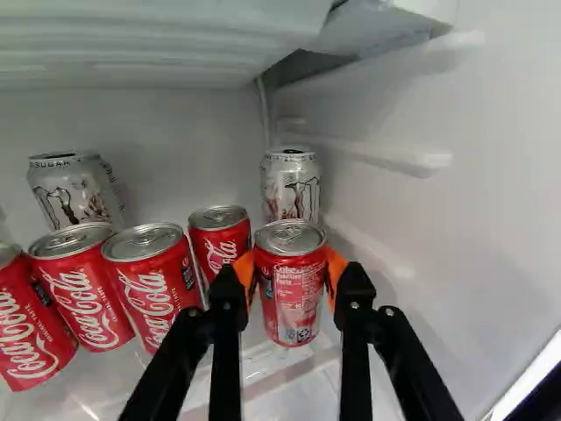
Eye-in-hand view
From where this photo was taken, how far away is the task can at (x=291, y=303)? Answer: 6.5 in
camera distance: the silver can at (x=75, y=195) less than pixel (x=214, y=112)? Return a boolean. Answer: true
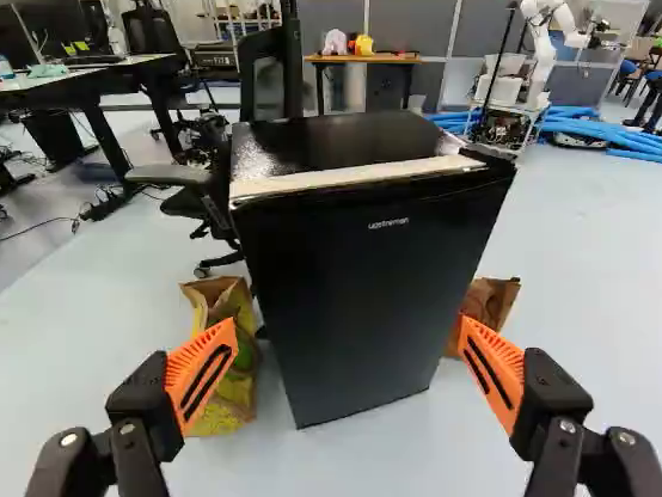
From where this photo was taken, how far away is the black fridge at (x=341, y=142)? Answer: 23.0 in
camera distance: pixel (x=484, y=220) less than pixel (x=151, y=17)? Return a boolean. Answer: true
